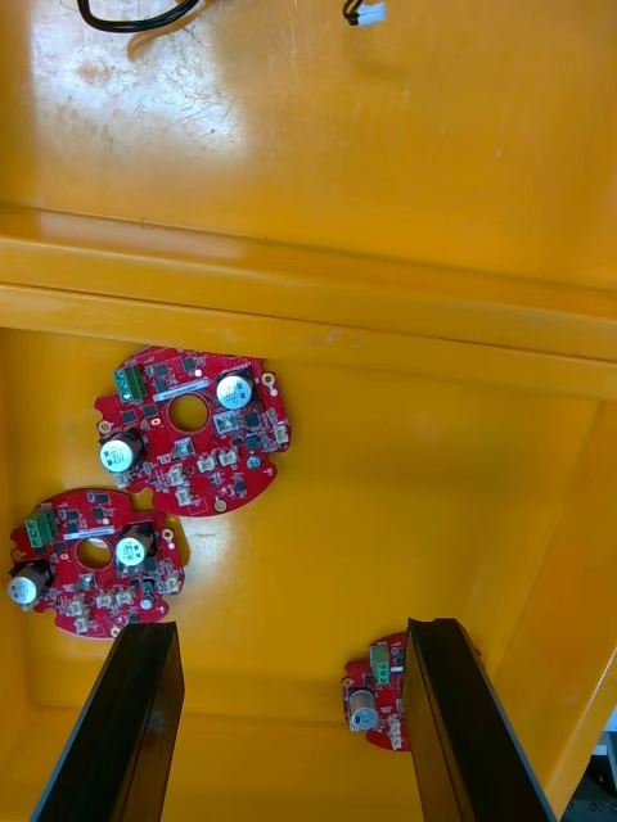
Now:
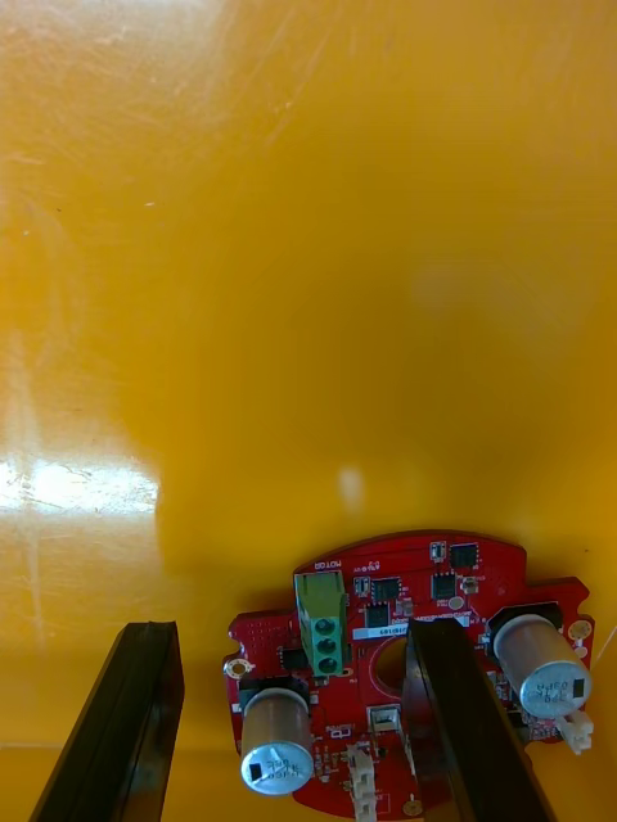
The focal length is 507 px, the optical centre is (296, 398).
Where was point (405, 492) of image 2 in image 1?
[409, 618]
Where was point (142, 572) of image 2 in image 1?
[314, 645]
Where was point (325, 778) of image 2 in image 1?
[380, 730]
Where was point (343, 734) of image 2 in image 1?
[387, 710]
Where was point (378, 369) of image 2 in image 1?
[400, 581]
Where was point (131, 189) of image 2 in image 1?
[330, 538]
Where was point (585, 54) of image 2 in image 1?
[456, 505]
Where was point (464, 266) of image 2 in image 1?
[426, 553]
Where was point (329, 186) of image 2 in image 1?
[385, 536]
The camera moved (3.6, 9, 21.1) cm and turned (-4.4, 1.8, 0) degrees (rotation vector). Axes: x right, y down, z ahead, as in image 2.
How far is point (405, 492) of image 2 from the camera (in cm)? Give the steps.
In image 1: (409, 618)
Lens distortion: small
Corrected for the turn = (409, 618) rotated by (4.4, -1.8, 0) degrees = (389, 572)
Shift in y = 572 - 492 = 80 px
Pixels from centre = 572 - 398 = 174 px
Depth = (focal length * move down - pixels from centre * move ahead) / shift = (507 * 9 - 174 * 21.1) / 80 = (4563 - 3671.4) / 80 = 891.6 / 80 = 11.1 cm
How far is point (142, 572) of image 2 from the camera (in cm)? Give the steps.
In image 1: (314, 645)
Lens distortion: small
Corrected for the turn = (314, 645) rotated by (4.4, -1.8, 0) degrees = (298, 598)
Shift in x = 298 - 142 = 156 px
Pixels from centre = 298 - 296 = 2 px
Depth = (focal length * move right - pixels from centre * move ahead) / shift = (507 * 3.6 - 2 * 21.1) / 156 = (1825.2 - 42.2) / 156 = 1783 / 156 = 11.4 cm
